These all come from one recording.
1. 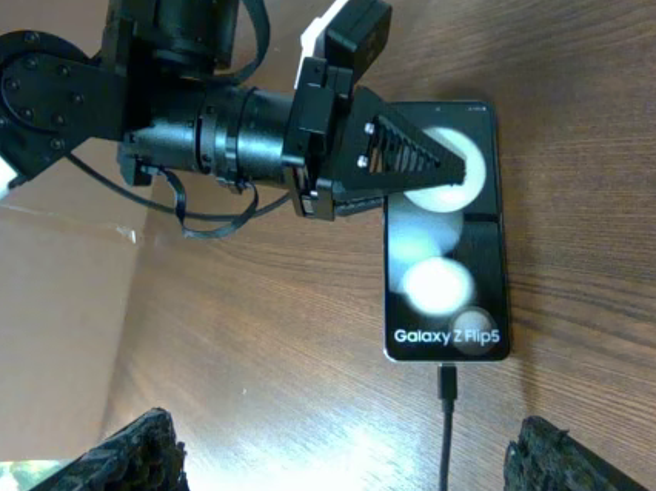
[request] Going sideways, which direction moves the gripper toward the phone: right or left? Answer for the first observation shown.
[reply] right
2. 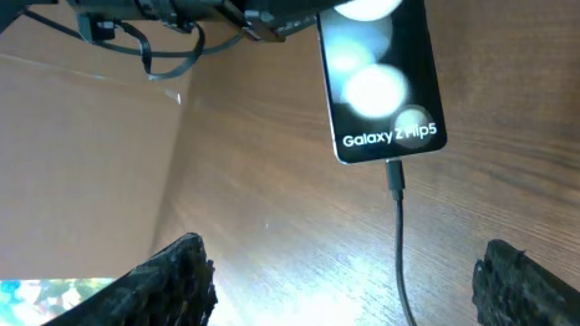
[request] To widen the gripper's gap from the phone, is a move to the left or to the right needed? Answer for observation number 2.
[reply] left
